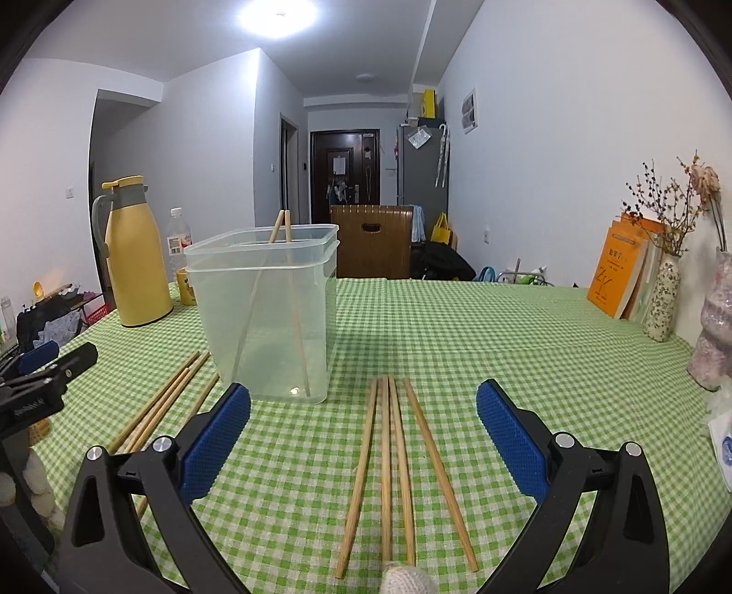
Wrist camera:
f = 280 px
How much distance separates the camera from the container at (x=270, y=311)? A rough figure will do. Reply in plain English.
The container at (x=270, y=311) has a depth from the camera of 25cm.
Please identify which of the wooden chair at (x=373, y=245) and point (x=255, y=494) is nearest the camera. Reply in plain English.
Comparing the wooden chair at (x=373, y=245) and point (x=255, y=494), the smaller distance from the camera belongs to point (x=255, y=494).
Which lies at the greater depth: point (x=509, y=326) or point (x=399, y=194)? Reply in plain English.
Of point (x=509, y=326) and point (x=399, y=194), the more remote from the camera is point (x=399, y=194).
